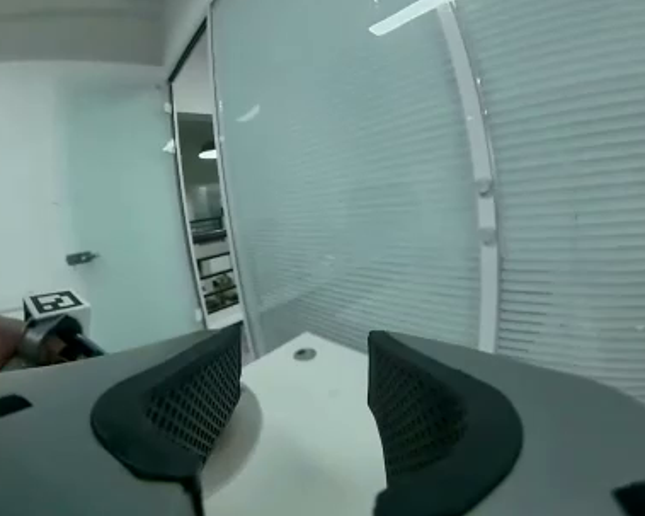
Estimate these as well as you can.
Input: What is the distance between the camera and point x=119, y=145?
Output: 147.2 cm
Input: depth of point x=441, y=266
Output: 60.7 cm
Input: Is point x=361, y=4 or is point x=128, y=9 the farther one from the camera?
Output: point x=128, y=9
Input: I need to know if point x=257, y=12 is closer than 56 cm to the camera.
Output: no
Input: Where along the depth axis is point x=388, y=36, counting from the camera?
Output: 49.9 cm
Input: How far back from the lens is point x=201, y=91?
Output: 177.0 cm
